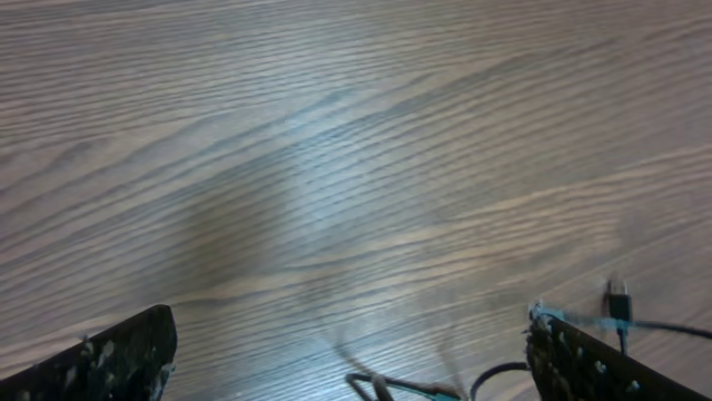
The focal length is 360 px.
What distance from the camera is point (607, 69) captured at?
33.3 centimetres

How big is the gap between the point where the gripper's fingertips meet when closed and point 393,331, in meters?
0.214

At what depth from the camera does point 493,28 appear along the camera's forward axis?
0.307m

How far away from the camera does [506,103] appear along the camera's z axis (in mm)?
312

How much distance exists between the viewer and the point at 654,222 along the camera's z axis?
349 millimetres

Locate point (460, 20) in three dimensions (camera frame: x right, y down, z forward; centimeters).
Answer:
(8.6, -15.1, 30.1)

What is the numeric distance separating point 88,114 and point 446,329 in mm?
314

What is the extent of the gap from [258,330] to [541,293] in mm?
246

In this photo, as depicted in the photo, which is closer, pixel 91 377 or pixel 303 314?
pixel 91 377

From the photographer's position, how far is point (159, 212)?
0.255 metres

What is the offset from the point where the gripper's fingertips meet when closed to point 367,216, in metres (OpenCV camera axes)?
(0.009, -0.021, 0.192)

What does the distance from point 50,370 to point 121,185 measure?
0.733ft

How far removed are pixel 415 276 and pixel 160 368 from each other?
0.757 feet

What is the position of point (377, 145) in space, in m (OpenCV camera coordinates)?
(0.016, -0.044, 0.288)

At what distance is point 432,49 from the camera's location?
296 millimetres

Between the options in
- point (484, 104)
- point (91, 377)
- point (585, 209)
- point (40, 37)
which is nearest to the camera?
point (91, 377)

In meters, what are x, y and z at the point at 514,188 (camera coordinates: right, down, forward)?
(0.137, -0.011, 0.315)

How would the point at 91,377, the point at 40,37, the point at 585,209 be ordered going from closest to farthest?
the point at 91,377, the point at 40,37, the point at 585,209

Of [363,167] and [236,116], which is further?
[363,167]

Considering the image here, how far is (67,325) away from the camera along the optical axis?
9.61 inches

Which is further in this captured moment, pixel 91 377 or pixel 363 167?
pixel 363 167

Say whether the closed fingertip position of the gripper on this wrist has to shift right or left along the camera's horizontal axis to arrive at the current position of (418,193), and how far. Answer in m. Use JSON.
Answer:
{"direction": "right", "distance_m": 0.051}

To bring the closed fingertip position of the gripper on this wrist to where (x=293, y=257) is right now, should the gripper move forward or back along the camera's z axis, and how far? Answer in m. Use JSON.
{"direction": "forward", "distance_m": 0.181}

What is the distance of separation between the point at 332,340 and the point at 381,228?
95 millimetres

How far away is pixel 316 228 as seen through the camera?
279 millimetres

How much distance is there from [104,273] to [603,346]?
0.286 meters

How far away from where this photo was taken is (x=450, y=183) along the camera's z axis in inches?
11.88
